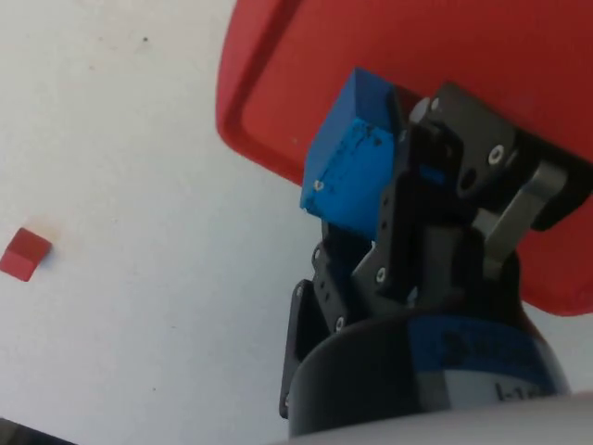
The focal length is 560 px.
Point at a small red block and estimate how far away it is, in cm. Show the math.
Location: (28, 247)
Edge pixels: (11, 275), (36, 236)
Span in pixels = sqrt((36 - 11)**2 + (275 - 236)**2) = 46 px
Actual span ~ 3.9 cm
Distance from the camera = focal length * actual span / span in pixels = 560 * 3.9 / 46 = 47.5 cm
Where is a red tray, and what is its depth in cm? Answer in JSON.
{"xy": [520, 53], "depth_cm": 36.4}
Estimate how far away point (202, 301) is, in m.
0.543
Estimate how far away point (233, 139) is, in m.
0.409
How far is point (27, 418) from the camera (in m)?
0.706
